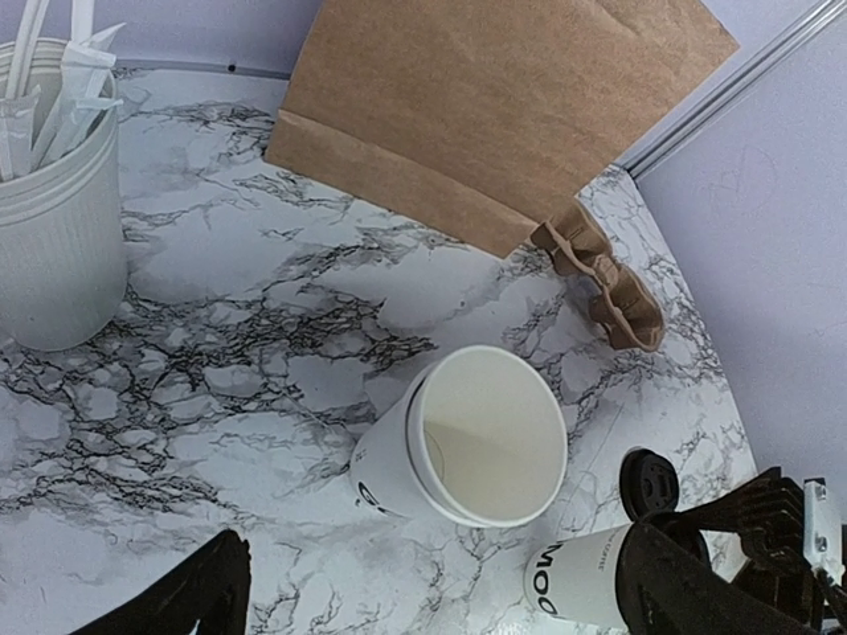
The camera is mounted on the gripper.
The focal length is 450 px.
### Suppose this photo were printed on window glass so it reads correctly from indoors. Seen from outdoors, is the ribbed white cup at (62,257) to the right or left of the lidless white cup at (474,443)?
right

### If a cursor that belongs on the ribbed white cup at (62,257) sat on the black lid at (649,475) instead, which way would it be off, left or right?
right

### Which vertical line of a 3x3 composition grid lies farther from the black lid at (649,475): left or right?
left

### If you set aside whichever of the black lid at (649,475) and the ribbed white cup at (62,257) is farther from the camera, is the black lid at (649,475) what remains?
no

